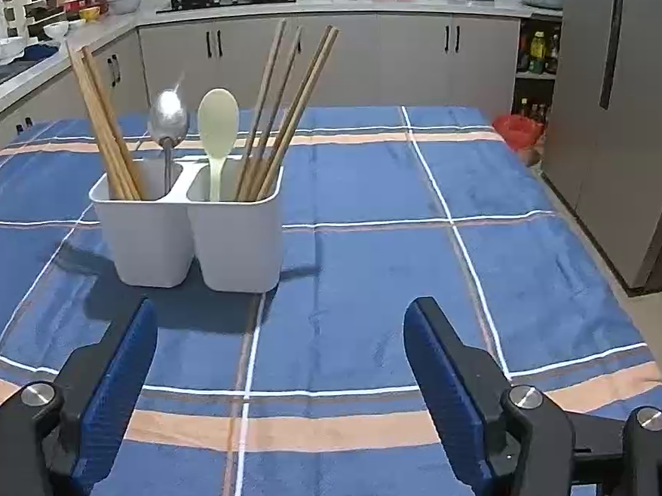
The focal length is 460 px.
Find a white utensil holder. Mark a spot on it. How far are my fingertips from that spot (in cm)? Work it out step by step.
Where the fingertips would meet: at (283, 309), depth: about 12.9 cm
White utensil holder: at (239, 237), depth: about 34.6 cm
Ahead = object depth - fingertip depth = 34.6 - 12.9 = 21.7 cm
Right of the fingertips: about -3.2 cm
Down from the fingertips: about 0.5 cm
Total distance = sqrt(ahead^2 + right^2 + down^2) = sqrt(21.7^2 + (-3.2)^2 + 0.5^2) = 21.9 cm
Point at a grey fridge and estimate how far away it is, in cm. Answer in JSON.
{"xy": [616, 104], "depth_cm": 134.5}
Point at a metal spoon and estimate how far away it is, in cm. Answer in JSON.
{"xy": [167, 114], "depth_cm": 39.8}
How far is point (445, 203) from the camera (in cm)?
48.1
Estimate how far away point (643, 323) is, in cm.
113.9
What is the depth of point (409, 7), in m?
2.09
